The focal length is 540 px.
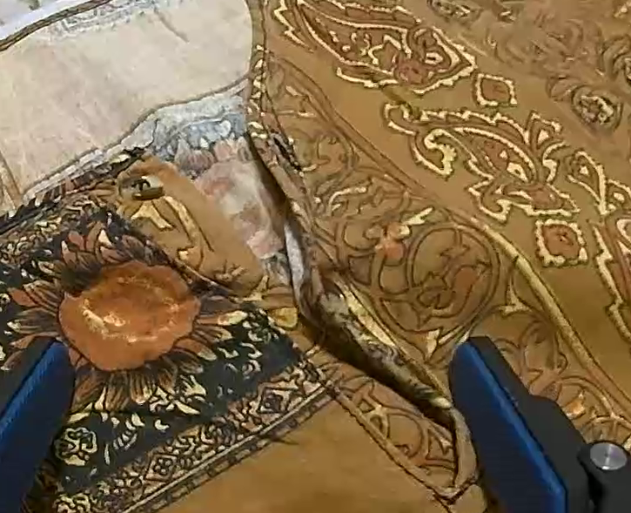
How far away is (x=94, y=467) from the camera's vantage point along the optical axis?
10.5 cm

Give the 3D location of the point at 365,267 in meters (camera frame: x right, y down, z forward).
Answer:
(0.013, 0.003, 0.137)

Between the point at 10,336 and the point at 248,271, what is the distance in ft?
0.208

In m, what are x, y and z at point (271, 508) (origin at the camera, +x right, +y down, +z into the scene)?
(-0.008, 0.054, 0.105)

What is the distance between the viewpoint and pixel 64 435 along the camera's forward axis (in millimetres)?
108

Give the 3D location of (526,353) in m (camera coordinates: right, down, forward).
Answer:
(0.055, 0.026, 0.131)

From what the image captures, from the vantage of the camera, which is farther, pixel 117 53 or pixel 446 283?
pixel 117 53

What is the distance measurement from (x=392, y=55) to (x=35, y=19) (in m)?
0.147

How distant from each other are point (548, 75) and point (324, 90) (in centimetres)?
9.4

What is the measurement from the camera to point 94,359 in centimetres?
11.7

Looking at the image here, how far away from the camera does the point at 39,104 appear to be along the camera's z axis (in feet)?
0.530

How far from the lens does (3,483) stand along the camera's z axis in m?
0.070

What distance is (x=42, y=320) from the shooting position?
12.1 cm

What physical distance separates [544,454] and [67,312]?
109mm

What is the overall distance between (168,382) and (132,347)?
13mm

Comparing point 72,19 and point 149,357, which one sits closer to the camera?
point 149,357

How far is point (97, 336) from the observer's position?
0.394 ft

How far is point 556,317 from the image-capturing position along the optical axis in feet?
0.443

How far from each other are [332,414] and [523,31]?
0.181 meters

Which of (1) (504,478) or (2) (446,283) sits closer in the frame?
(1) (504,478)

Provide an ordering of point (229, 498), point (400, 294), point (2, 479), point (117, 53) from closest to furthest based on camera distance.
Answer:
point (2, 479) → point (229, 498) → point (400, 294) → point (117, 53)

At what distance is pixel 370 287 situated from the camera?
0.134 m

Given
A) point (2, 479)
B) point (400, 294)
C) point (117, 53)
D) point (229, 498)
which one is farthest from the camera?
point (117, 53)
